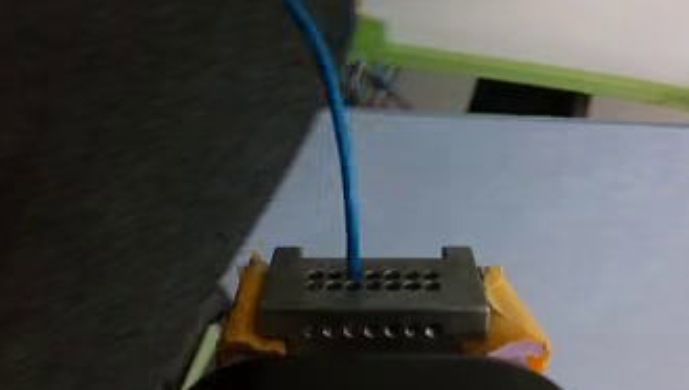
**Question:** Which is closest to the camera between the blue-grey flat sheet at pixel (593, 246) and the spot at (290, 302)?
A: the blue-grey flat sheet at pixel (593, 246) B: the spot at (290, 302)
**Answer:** B

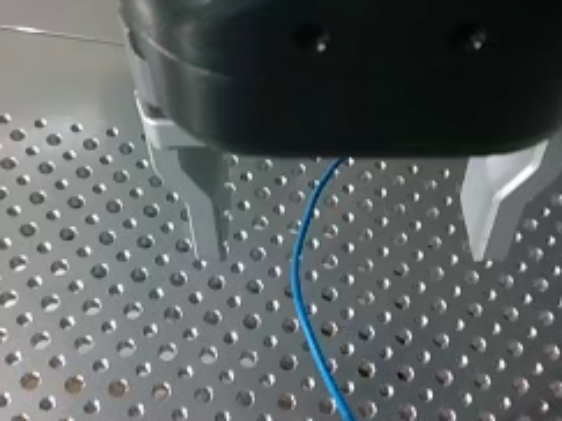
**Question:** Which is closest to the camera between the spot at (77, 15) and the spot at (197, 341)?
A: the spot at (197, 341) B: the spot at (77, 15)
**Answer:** A

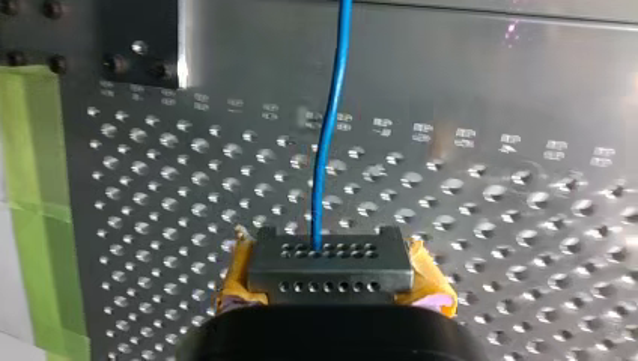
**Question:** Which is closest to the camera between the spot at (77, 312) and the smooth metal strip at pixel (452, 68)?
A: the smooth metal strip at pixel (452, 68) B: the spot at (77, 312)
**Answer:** A

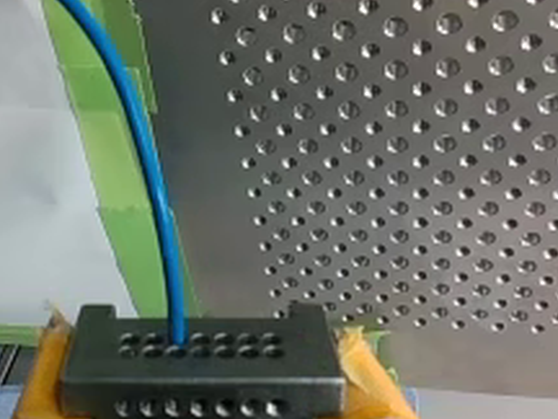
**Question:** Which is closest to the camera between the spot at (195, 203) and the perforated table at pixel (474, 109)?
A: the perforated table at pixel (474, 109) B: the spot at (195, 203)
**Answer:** A

